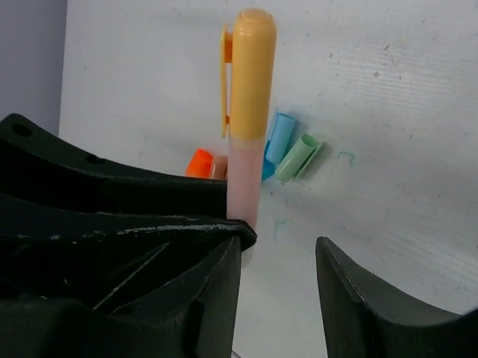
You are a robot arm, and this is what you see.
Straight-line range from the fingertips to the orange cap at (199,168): 213 mm.
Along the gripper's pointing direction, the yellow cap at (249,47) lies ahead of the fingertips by 22 mm.
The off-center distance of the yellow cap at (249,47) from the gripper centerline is 8 mm to the left.
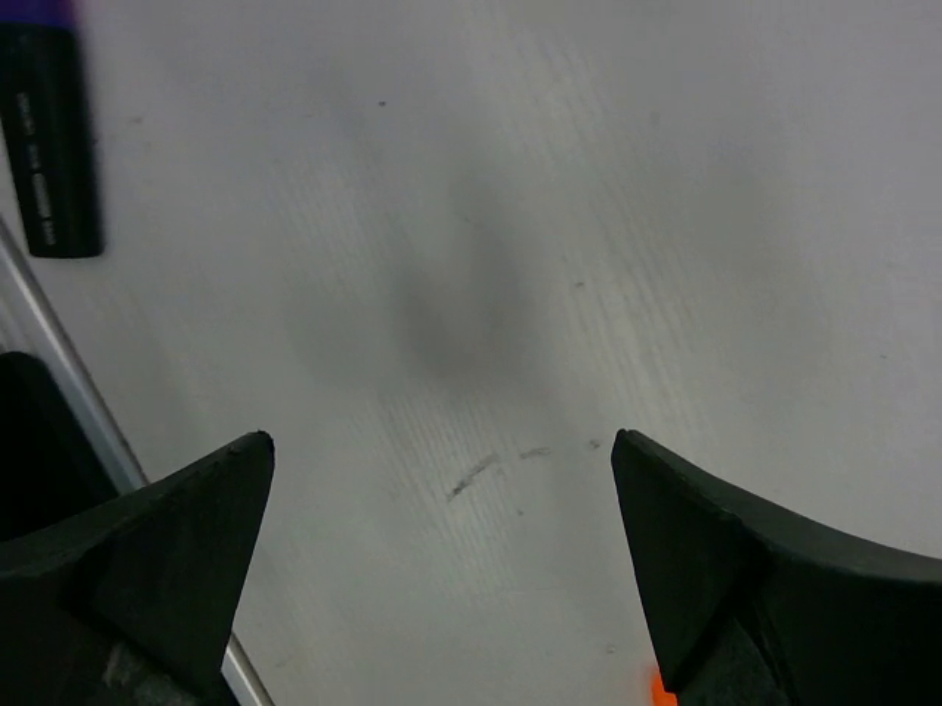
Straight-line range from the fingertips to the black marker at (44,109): 172 mm.
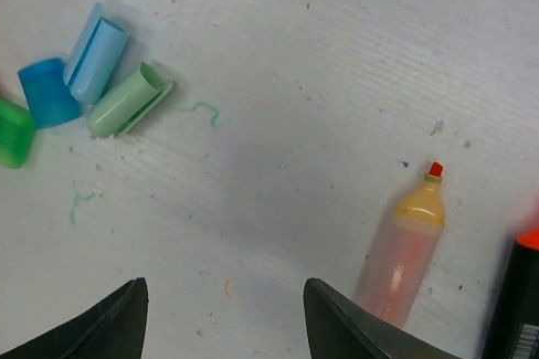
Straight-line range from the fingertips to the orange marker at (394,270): 93 mm.
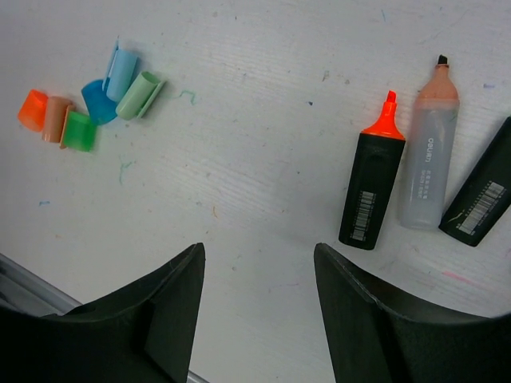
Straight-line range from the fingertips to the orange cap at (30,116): 267 mm.
